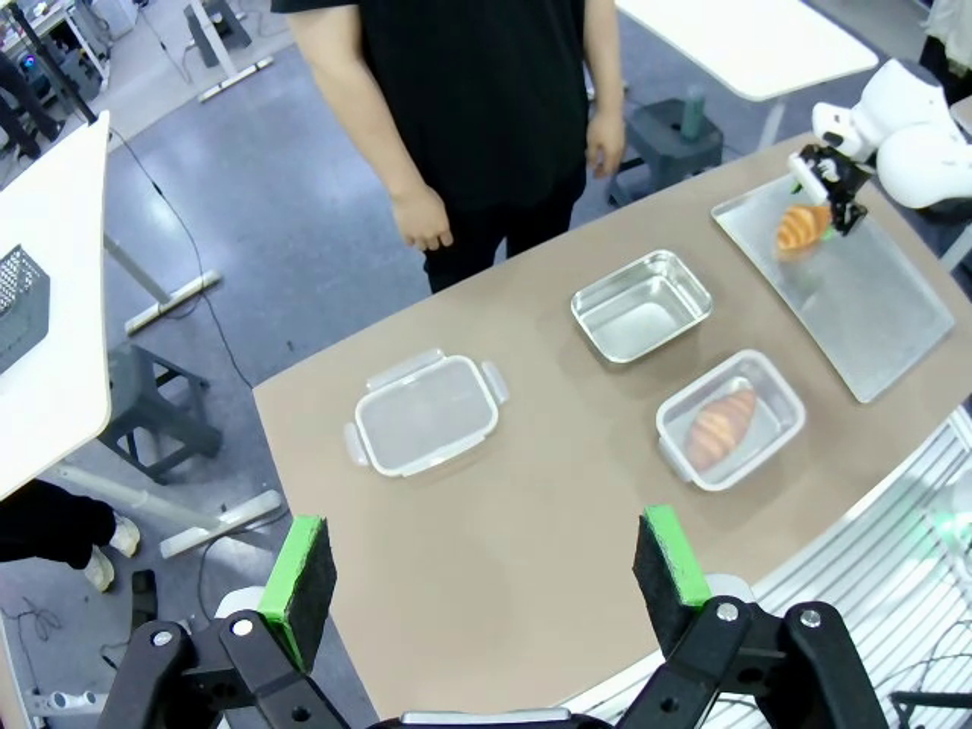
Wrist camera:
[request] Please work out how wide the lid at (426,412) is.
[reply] 210 millimeters
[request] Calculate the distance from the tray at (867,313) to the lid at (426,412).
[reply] 729 millimeters
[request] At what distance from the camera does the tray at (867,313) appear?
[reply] 752 millimeters
